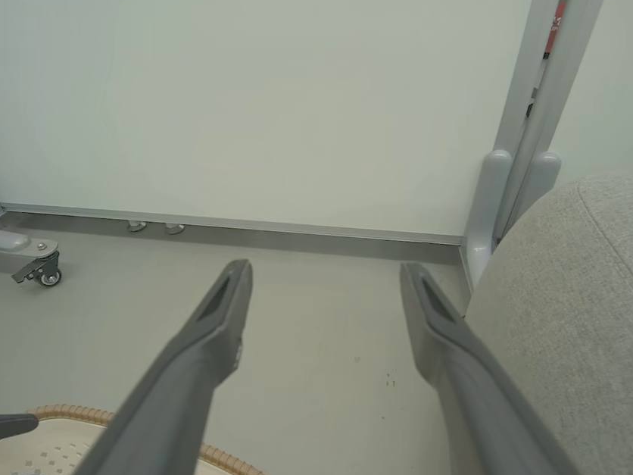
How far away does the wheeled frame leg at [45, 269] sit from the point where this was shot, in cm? It's about 63.7 cm away.
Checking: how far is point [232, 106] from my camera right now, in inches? 21.9 in or so.
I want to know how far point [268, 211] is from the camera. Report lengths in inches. 25.9 in.
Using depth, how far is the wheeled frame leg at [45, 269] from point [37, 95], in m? It's about 0.294 m.
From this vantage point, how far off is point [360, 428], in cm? Roughly 45.0 cm.
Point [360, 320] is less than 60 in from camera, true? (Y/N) Y.
